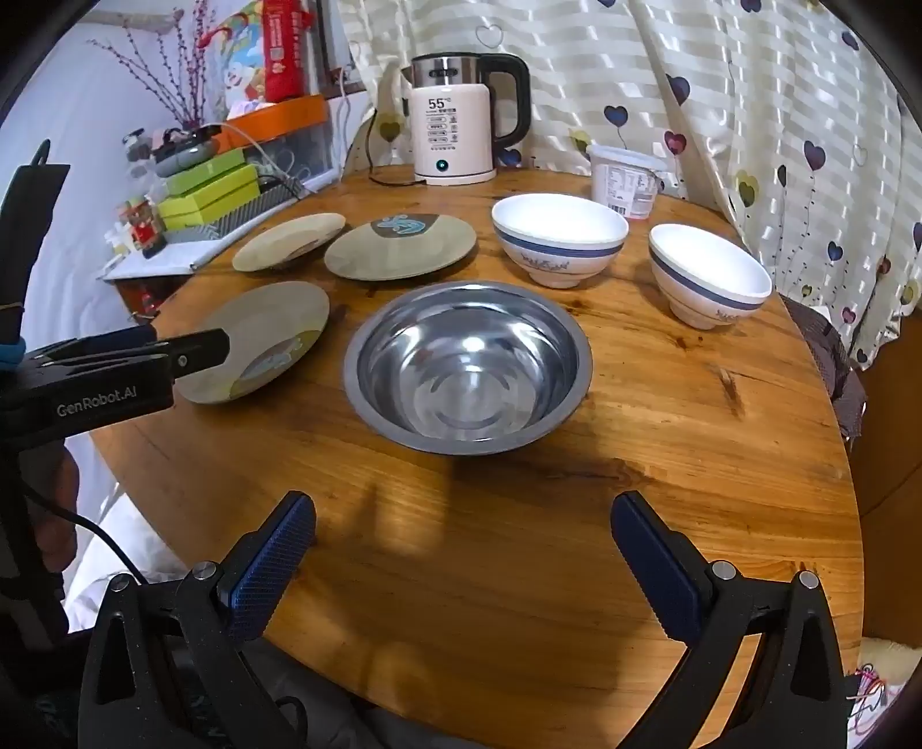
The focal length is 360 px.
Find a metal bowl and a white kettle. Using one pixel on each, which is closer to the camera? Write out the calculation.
Metal bowl: pixel (459, 367), depth ≈ 22.5 cm
White kettle: pixel (456, 144), depth ≈ 46.1 cm
Comparison: 22.5 < 46.1
Closer to the camera: metal bowl
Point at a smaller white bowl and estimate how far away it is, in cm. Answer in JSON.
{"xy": [565, 240], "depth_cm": 22.1}
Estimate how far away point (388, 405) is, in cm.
18.7
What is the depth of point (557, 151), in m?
0.55
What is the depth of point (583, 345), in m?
0.18
